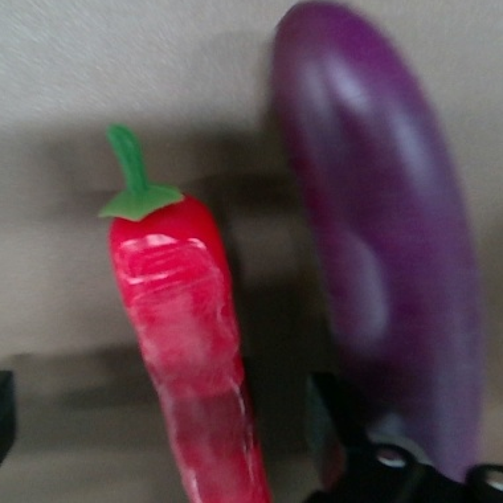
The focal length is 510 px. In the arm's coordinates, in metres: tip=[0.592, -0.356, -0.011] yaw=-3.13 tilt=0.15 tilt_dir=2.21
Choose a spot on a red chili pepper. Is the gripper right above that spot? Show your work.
Red chili pepper: pixel (184, 359)
Spot straight below the gripper: (162, 385)
Offset right in the image ≈ 0.006 m
Offset up in the image ≈ 0.020 m
Image right, in the arm's axes = (cos(yaw), sin(yaw)) = (cos(-3.13), sin(-3.13)) = (-1.000, -0.012)
Image up, in the arm's axes = (-sin(yaw), cos(yaw)) = (0.012, -1.000)
Move = offset right × image right + offset up × image up = 0.006 × (-1.000, -0.012) + 0.020 × (0.012, -1.000) = (-0.006, -0.020) m
Target = tip + move = (0.592, -0.356) + (-0.006, -0.020) = (0.586, -0.376) m
Distance to move = √((-0.006)² + (-0.020)²) = 0.021 m
Lined up (within 0.02 m)? 0.021 ≥ 0.02, so no
